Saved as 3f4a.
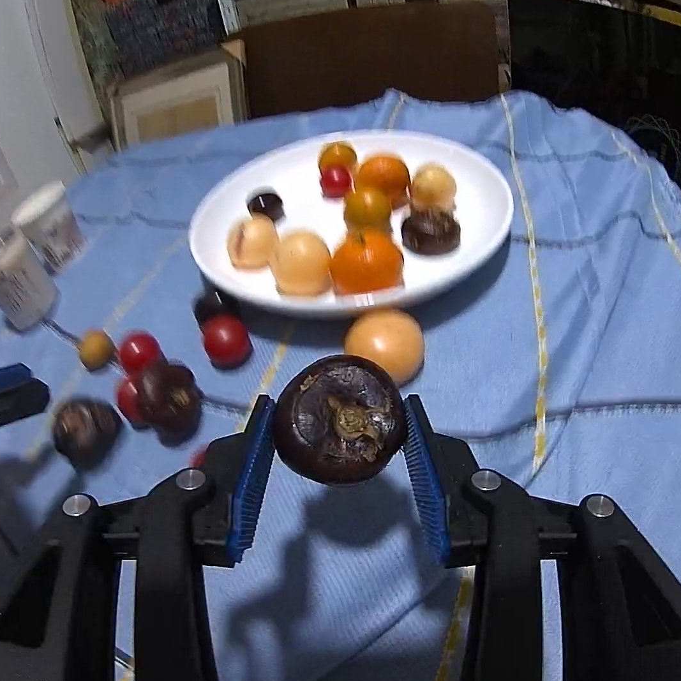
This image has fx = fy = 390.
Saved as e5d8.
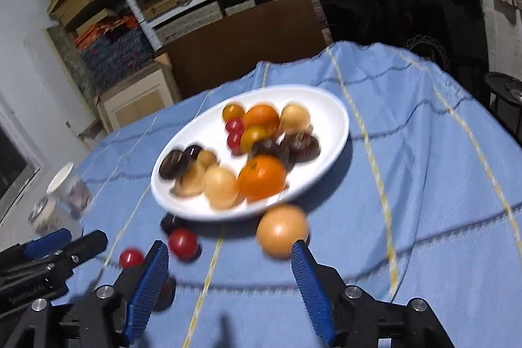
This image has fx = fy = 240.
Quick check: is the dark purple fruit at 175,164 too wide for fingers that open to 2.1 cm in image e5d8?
Yes

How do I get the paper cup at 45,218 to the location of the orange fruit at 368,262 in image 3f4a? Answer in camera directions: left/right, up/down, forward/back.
32.8 cm right / 6.7 cm down / 9.6 cm back

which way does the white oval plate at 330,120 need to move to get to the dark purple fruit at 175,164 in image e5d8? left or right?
Left

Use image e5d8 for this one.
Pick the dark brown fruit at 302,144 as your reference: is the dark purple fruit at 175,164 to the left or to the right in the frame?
Left

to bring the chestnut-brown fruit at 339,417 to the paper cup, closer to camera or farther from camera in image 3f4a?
Farther

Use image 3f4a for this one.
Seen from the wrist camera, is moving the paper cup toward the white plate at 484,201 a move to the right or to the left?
Right

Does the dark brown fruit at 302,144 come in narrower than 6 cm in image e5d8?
Yes

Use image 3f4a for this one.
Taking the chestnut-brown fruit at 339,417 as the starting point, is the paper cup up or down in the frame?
Up

